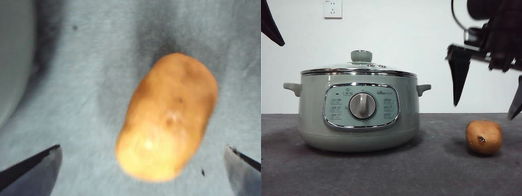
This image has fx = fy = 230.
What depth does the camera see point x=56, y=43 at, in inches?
8.7 in
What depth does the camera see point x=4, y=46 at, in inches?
6.6 in
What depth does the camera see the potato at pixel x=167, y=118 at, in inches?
5.7 in
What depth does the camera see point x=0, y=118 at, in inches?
7.7 in
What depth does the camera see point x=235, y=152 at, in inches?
4.7 in
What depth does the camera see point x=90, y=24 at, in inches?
8.3 in
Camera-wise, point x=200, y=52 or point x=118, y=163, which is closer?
Point x=200, y=52
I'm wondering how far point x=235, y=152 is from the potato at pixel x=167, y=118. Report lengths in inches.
1.7 in
